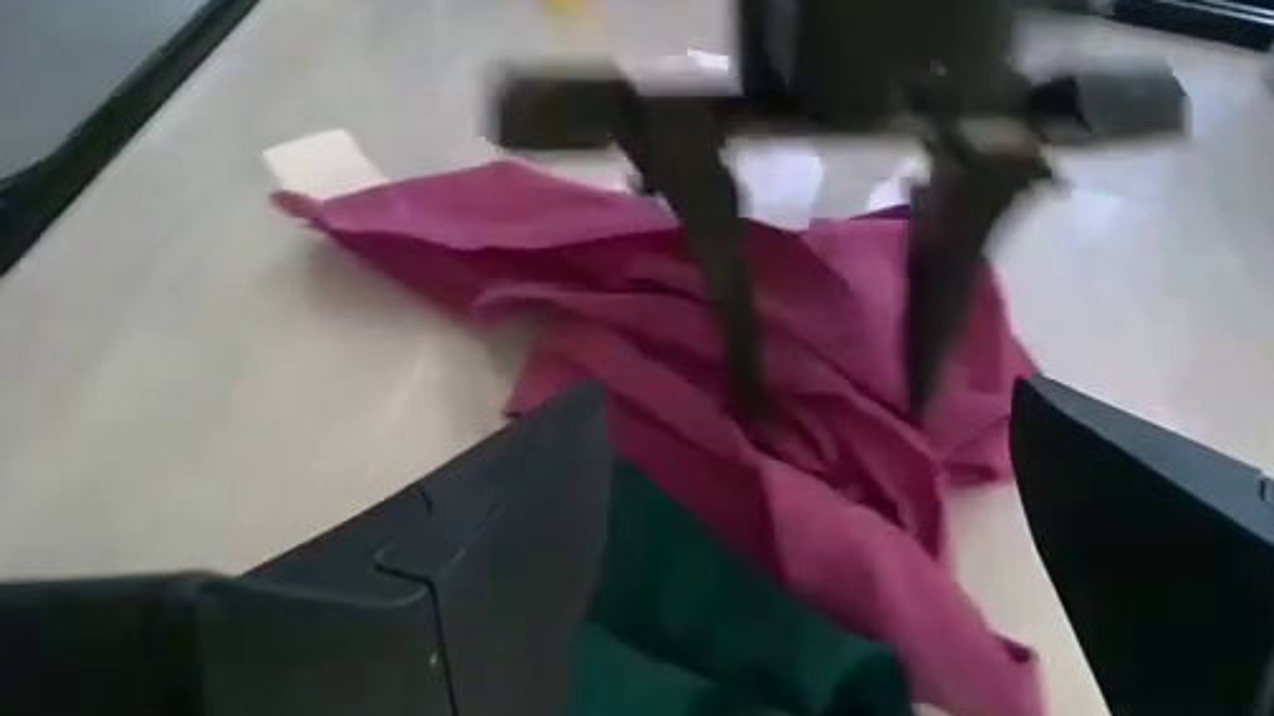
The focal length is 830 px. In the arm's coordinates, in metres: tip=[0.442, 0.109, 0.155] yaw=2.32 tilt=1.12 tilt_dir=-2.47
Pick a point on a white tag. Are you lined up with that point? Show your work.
White tag: at (312, 155)
Where the gripper would land if lowered vertically: (706, 705)
Offset right in the image: about -0.162 m
Offset up in the image: about 0.194 m
Image right, in the arm's axes = (cos(yaw), sin(yaw)) = (cos(2.32), sin(2.32)) = (-0.681, 0.732)
Image up, in the arm's axes = (-sin(yaw), cos(yaw)) = (-0.732, -0.681)
Move = offset right * image right + offset up * image up = -0.162 * (-0.681, 0.732) + 0.194 * (-0.732, -0.681) = (-0.032, -0.251) m
Goal = tip + move = (0.442, 0.109) + (-0.032, -0.251) = (0.410, -0.142) m
Length of the move = sqrt((-0.032)^2 + (-0.251)^2) = 0.253 m
Lined up (within 0.02 m)? 0.253 >= 0.02, so no
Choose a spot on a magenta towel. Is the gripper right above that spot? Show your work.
Magenta towel: at (676, 294)
Where the gripper would land if lowered vertically: (706, 705)
Offset right in the image: about -0.016 m
Offset up in the image: about 0.116 m
Image right, in the arm's axes = (cos(yaw), sin(yaw)) = (cos(2.32), sin(2.32)) = (-0.681, 0.732)
Image up, in the arm's axes = (-sin(yaw), cos(yaw)) = (-0.732, -0.681)
Move = offset right * image right + offset up * image up = -0.016 * (-0.681, 0.732) + 0.116 * (-0.732, -0.681) = (-0.074, -0.091) m
Goal = tip + move = (0.442, 0.109) + (-0.074, -0.091) = (0.368, 0.018) m
Length of the move = sqrt((-0.074)^2 + (-0.091)^2) = 0.117 m
Lined up (within 0.02 m)? 0.117 >= 0.02, so no
